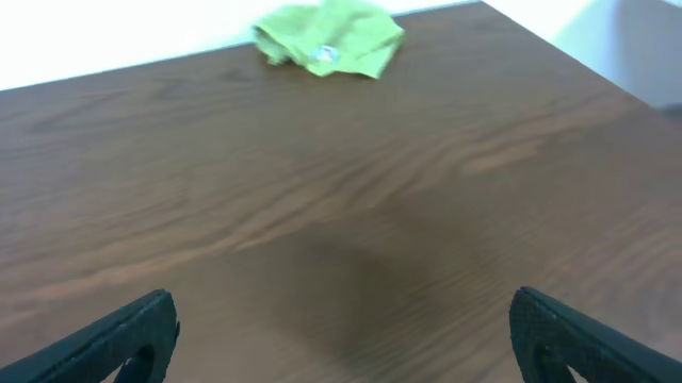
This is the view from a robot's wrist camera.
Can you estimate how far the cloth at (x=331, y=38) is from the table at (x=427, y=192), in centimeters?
25.4
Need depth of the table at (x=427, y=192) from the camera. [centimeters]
32.8
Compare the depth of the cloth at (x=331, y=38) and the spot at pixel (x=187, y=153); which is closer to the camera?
spot at pixel (x=187, y=153)
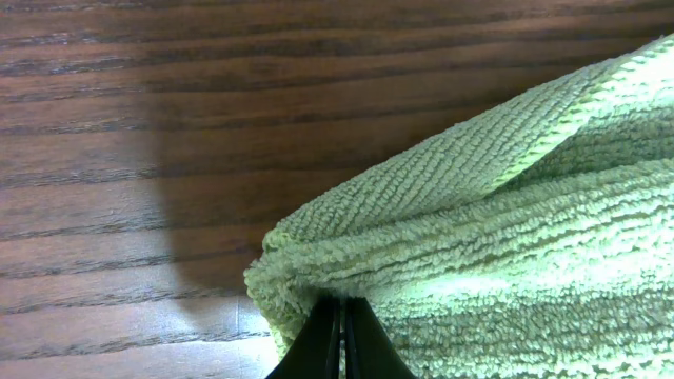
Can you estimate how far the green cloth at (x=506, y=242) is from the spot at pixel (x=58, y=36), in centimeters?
10.4
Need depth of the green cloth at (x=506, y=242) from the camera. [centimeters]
8.1
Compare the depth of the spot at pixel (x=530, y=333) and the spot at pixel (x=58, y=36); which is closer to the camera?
spot at pixel (x=58, y=36)
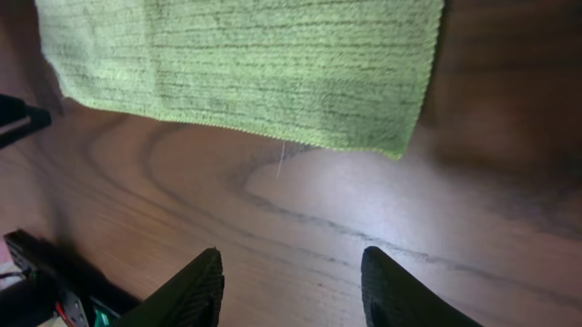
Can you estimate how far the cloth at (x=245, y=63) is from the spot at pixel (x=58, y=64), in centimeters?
20.2
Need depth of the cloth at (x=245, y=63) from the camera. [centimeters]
14.8
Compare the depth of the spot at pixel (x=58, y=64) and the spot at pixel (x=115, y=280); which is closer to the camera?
spot at pixel (x=58, y=64)
